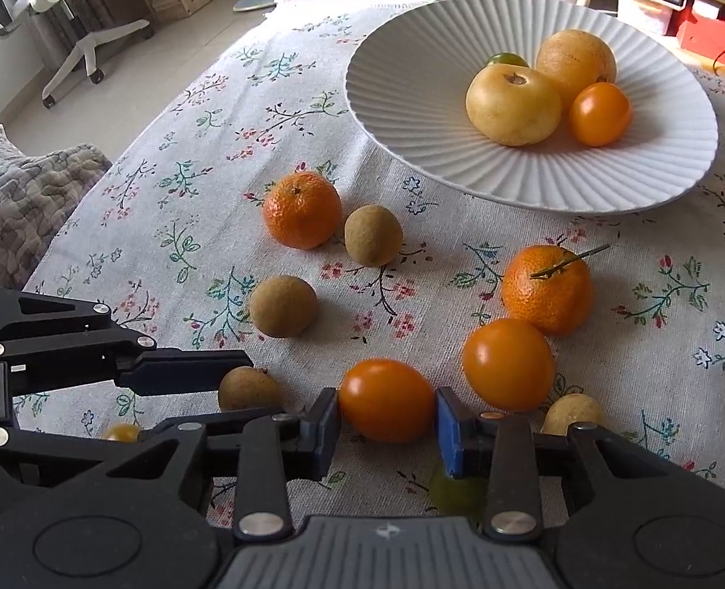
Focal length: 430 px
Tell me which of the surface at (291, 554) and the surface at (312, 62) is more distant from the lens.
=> surface at (312, 62)
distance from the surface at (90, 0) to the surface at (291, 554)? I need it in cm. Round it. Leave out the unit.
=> 218
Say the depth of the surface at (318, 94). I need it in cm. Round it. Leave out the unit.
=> 27
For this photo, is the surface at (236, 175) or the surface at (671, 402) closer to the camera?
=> surface at (671, 402)
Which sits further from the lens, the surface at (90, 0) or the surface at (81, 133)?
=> surface at (90, 0)
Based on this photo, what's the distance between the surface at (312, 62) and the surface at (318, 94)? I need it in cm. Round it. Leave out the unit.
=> 5
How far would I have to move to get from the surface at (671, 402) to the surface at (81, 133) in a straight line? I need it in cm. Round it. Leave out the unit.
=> 148
